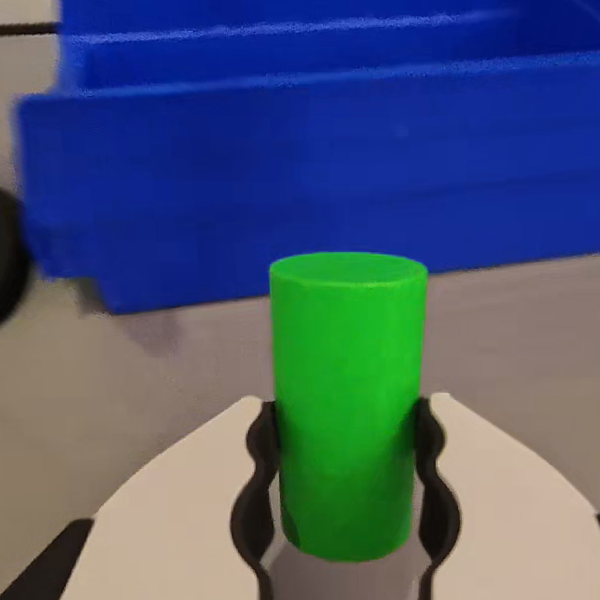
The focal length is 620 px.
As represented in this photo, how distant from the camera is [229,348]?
282 mm

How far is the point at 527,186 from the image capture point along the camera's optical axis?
289 mm

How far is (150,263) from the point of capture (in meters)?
0.283

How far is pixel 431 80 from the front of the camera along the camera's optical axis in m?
0.246

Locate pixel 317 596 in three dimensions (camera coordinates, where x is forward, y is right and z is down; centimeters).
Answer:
(18.6, 0.6, 9.7)

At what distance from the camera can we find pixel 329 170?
266mm

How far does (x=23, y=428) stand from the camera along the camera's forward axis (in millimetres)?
250

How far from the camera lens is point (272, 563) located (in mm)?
197

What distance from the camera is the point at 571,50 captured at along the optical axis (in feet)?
1.256

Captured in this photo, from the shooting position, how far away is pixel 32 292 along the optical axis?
0.318m
